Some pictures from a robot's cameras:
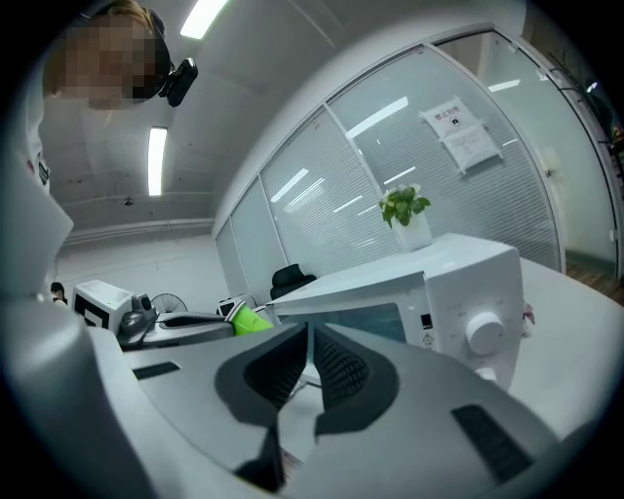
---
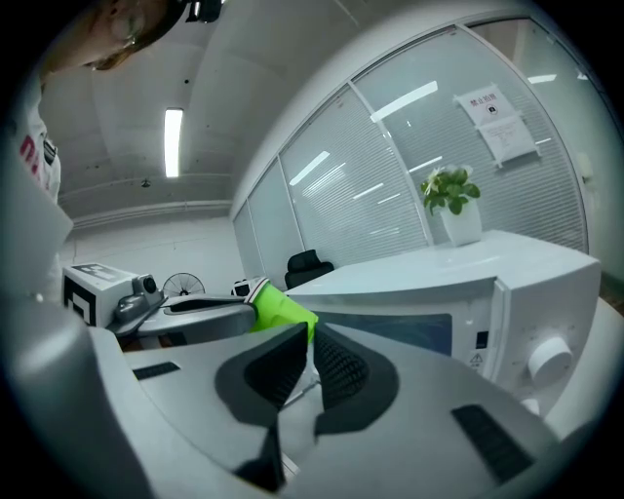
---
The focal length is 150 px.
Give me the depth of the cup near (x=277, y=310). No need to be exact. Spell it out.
fourteen centimetres
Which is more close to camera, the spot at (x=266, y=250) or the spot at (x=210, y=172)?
the spot at (x=266, y=250)
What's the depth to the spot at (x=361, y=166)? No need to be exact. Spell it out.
ninety-five centimetres
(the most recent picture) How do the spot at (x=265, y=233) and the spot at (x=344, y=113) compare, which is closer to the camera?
the spot at (x=344, y=113)
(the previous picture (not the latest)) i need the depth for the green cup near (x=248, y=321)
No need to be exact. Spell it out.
seventeen centimetres
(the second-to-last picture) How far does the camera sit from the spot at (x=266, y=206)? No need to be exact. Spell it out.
one hundred sixty-three centimetres
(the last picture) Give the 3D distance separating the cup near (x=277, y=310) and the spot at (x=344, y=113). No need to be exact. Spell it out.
one hundred forty-three centimetres
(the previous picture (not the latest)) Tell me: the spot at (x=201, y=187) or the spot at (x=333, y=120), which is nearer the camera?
the spot at (x=333, y=120)
